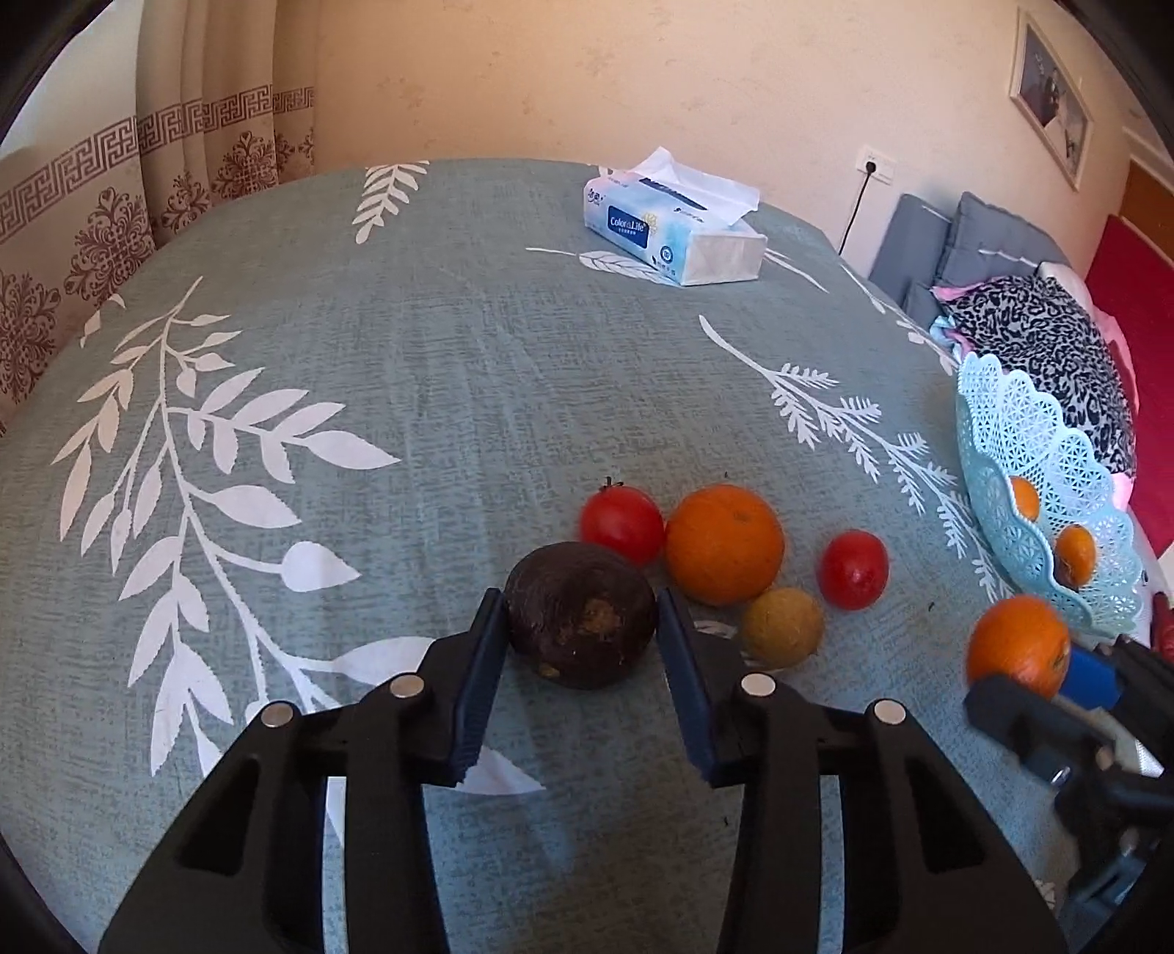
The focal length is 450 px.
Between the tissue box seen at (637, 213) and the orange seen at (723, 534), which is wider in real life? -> tissue box
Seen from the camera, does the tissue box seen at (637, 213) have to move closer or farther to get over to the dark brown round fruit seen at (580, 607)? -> closer
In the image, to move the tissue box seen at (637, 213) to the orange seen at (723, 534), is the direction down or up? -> down
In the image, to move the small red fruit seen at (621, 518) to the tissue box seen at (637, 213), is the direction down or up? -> up
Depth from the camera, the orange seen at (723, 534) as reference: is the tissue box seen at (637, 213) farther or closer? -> farther
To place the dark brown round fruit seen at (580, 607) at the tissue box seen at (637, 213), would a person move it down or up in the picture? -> up
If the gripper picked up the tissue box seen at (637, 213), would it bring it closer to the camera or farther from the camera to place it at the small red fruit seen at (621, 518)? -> closer
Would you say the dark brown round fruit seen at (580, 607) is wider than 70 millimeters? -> no
